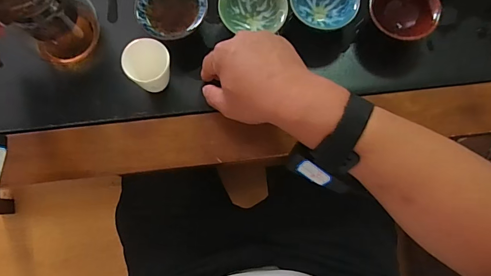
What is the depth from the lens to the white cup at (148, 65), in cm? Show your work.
Opposite edges: (148, 37), (148, 92)
Physical span across the line of sight ≈ 6.6 cm
Span in pixels = 92 - 37 = 55 px
Focal length ≈ 350 px
Depth = focal length × physical span / span in pixels = 350 × 6.6 / 55 = 42.0 cm
